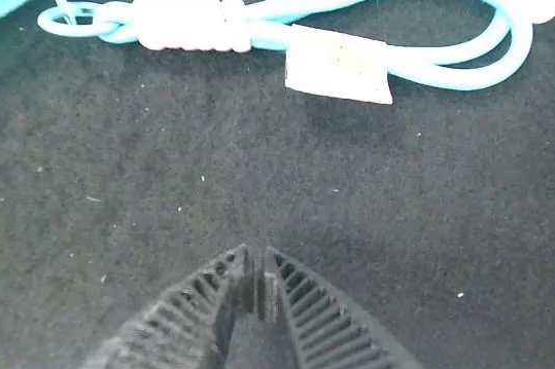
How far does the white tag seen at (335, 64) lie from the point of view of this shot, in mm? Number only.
156
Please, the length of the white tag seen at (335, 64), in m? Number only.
0.034
